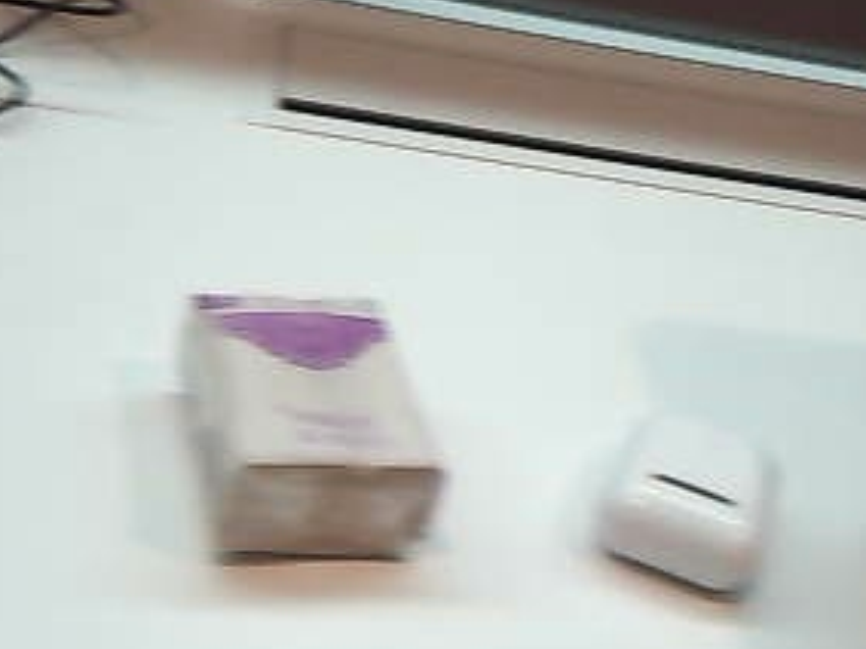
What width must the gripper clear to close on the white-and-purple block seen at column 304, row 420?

about 6 cm

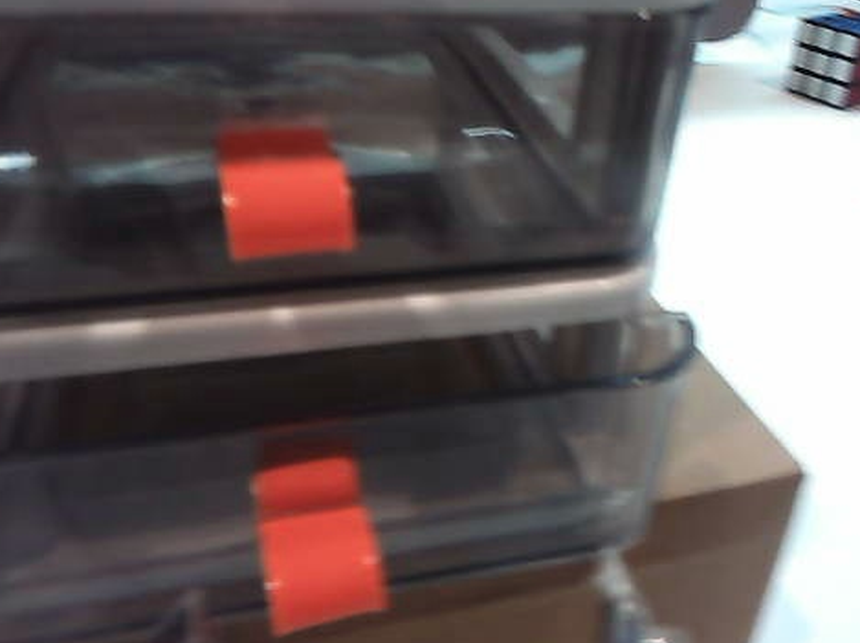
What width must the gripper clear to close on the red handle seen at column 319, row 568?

about 2 cm

